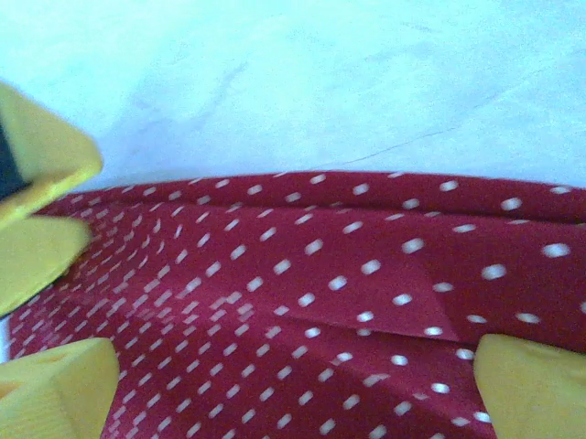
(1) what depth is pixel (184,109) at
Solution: I'd say 7.0 in.
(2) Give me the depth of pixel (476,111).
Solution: That's 4.6 in.
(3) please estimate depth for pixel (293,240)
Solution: Its depth is about 4.9 in.
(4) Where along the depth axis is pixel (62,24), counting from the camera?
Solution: The depth is 8.8 in.
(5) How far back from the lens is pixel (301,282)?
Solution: Depth: 4.9 in.
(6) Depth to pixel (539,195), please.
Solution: Pixel (539,195) sits about 3.9 in away.
